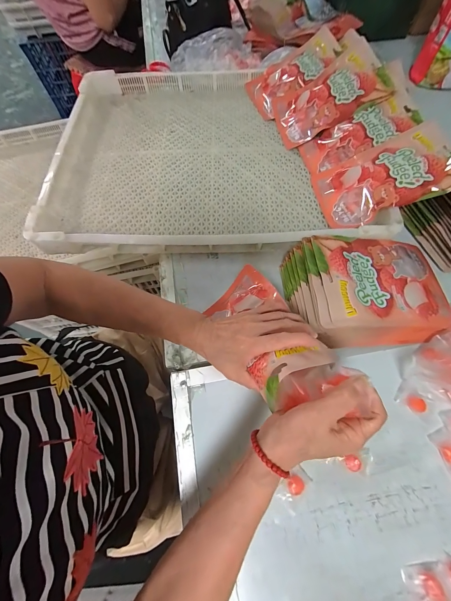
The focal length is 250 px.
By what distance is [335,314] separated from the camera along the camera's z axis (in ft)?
1.169

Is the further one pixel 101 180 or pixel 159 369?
pixel 101 180

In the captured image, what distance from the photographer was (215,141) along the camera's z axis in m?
0.584

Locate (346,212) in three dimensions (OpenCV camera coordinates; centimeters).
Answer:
(22.3, -16.3, 46.5)

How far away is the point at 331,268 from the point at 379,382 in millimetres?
191

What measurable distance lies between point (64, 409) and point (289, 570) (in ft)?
1.086

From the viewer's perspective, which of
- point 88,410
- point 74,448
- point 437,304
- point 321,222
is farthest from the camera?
point 321,222

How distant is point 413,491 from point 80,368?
472 mm

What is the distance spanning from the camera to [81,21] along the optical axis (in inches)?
35.11

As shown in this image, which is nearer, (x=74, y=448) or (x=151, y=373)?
(x=74, y=448)

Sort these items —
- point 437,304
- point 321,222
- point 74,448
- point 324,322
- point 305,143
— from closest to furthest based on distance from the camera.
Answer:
point 74,448 < point 324,322 < point 437,304 < point 321,222 < point 305,143

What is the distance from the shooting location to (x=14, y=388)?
0.686ft

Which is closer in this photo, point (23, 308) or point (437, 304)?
point (23, 308)

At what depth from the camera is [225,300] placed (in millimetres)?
433

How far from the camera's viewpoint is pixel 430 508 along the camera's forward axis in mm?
328

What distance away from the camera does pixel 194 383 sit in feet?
1.287

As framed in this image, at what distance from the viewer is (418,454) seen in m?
0.351

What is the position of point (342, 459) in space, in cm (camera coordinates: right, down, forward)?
(15.9, 21.7, 34.2)

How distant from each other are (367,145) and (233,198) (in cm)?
27.2

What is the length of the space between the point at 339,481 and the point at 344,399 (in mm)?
205

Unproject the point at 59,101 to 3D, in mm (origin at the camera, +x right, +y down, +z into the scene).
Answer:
(-1102, -1321, 1664)

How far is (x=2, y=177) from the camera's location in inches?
30.18

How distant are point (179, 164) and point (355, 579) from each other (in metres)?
0.737
